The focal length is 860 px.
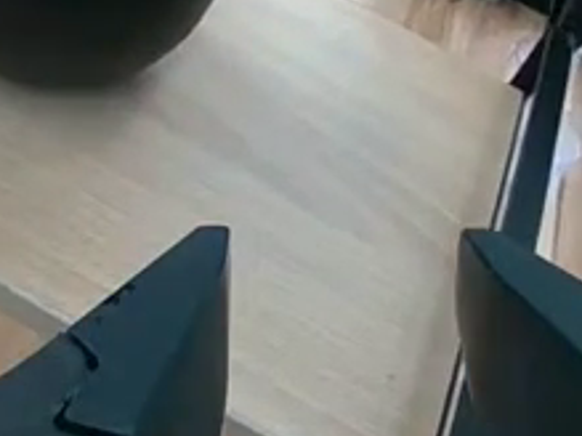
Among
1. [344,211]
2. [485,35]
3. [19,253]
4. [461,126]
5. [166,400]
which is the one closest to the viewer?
[166,400]

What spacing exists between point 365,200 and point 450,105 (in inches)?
2.85

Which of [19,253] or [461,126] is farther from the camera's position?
[461,126]

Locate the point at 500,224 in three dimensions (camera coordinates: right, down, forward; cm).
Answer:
(6.3, 0.1, 26.0)

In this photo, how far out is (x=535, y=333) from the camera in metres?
0.082

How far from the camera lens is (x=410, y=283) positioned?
270mm

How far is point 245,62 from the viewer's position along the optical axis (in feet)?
1.008

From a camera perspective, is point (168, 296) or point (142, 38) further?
point (142, 38)

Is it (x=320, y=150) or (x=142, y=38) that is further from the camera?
(x=320, y=150)

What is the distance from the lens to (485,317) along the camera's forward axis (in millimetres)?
95

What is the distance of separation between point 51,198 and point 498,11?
53.2 centimetres

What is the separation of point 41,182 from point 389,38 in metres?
0.163

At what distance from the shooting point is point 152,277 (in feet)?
0.292

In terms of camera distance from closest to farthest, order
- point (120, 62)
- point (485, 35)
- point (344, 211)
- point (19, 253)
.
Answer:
1. point (19, 253)
2. point (120, 62)
3. point (344, 211)
4. point (485, 35)

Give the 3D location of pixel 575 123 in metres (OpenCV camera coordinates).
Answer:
(0.206, -0.069, 0.624)

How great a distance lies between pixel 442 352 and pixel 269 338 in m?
0.054

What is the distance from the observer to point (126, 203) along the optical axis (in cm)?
25.0

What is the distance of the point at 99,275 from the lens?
0.232m

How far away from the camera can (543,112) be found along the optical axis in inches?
11.90

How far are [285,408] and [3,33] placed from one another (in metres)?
0.128

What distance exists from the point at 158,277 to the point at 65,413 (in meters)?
0.027

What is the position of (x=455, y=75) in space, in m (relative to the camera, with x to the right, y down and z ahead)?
(0.067, -0.058, 0.347)

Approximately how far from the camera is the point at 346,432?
0.231 m
